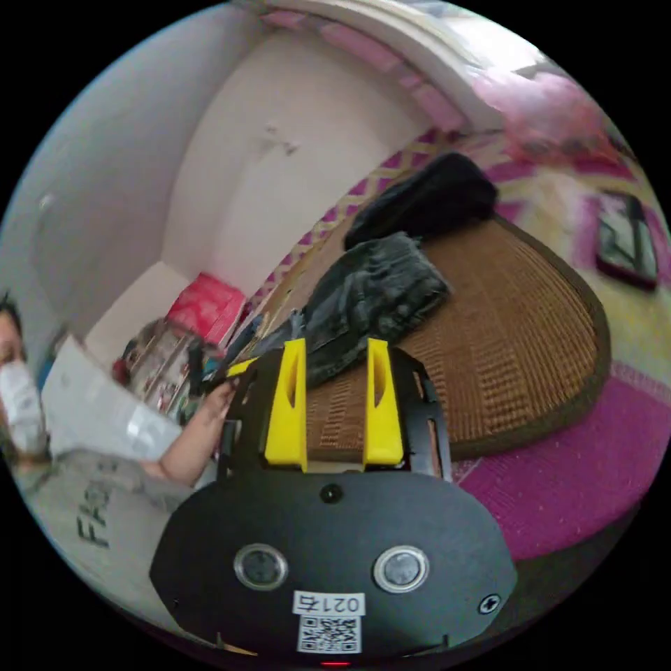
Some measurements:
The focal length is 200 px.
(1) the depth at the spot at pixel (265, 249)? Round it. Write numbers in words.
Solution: Two hundred thirty-three centimetres
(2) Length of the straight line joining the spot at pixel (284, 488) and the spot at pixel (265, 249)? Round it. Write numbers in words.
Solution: Two hundred seventy-four centimetres
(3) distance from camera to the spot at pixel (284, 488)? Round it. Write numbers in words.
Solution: Five centimetres
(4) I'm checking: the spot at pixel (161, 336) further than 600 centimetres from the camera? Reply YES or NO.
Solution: NO
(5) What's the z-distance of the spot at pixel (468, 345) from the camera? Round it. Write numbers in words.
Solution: Twenty-two centimetres
